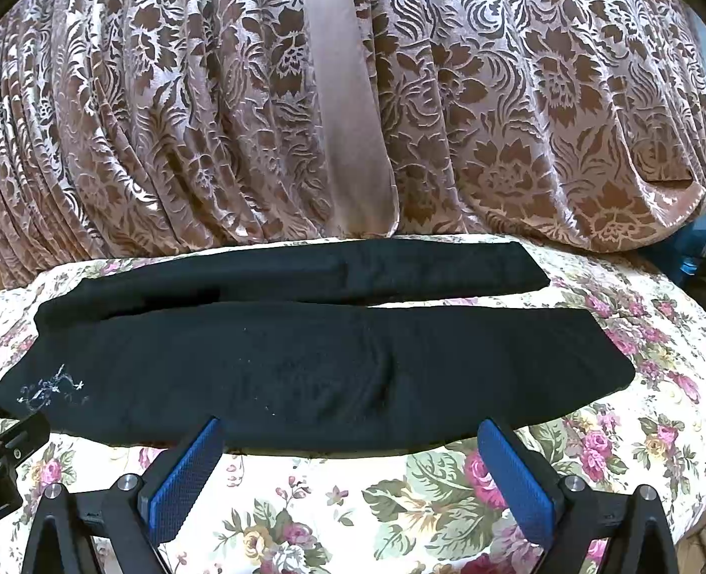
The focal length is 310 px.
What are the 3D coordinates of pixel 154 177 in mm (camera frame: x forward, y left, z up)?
(469, 371, 220)

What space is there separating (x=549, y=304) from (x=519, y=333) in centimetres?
11.9

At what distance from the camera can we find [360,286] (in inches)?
14.64

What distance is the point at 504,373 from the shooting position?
0.821 ft

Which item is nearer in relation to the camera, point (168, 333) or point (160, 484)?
point (160, 484)

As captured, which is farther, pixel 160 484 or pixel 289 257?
pixel 289 257

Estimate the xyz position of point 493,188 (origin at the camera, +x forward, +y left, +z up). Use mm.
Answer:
(538, -274, 200)

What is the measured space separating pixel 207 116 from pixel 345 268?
14.44 inches

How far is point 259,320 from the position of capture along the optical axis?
30.7 centimetres

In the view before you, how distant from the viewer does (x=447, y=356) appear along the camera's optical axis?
269 millimetres

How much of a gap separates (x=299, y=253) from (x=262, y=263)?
6.1 centimetres

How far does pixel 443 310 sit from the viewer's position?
332 millimetres

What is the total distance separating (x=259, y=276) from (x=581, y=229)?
0.592 metres

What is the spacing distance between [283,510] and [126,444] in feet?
0.497

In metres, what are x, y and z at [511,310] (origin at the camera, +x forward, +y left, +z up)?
(0.335, -0.191, -0.024)

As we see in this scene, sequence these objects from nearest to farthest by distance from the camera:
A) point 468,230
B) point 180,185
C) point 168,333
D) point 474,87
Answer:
point 168,333 → point 474,87 → point 180,185 → point 468,230

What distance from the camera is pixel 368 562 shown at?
0.116 meters

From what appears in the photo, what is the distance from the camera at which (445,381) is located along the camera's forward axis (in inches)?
9.57

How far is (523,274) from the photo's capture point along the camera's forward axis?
0.415 metres

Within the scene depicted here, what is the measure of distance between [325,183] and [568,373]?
1.619 feet

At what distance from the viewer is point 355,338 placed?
28.8 centimetres

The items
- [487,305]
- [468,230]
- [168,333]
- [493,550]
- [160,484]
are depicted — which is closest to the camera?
[160,484]

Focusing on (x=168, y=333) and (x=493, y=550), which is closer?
(x=493, y=550)
